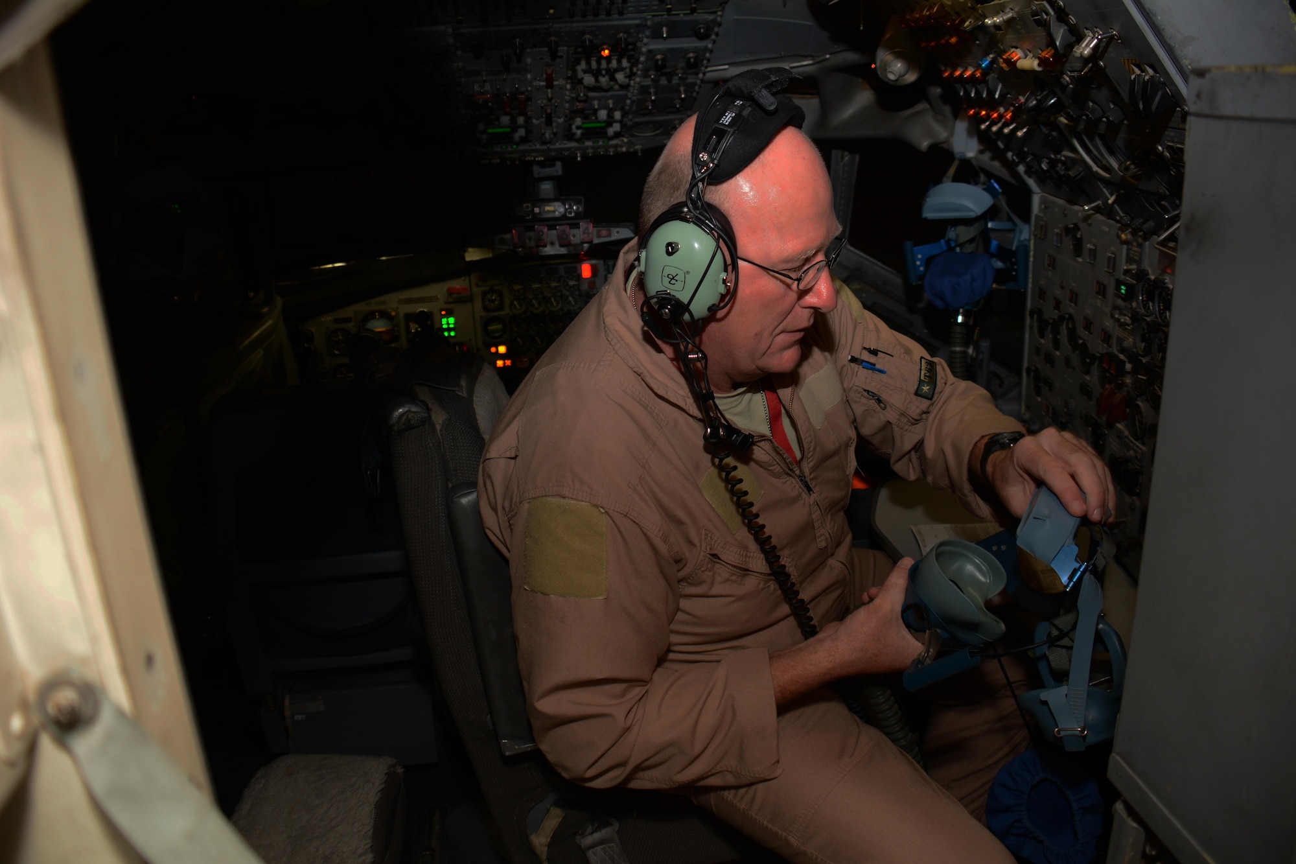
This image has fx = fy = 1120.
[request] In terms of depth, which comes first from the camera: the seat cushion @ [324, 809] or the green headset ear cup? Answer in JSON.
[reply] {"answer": "green headset ear cup"}
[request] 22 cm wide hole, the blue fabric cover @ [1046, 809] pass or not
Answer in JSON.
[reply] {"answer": true}
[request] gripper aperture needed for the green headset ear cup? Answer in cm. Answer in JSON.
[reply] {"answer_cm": 7.4}
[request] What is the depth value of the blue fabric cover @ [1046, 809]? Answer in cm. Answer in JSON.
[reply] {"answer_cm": 106.2}
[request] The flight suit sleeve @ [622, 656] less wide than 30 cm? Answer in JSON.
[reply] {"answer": true}
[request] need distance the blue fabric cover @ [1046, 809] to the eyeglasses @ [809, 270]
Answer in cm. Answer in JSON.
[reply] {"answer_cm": 55.8}
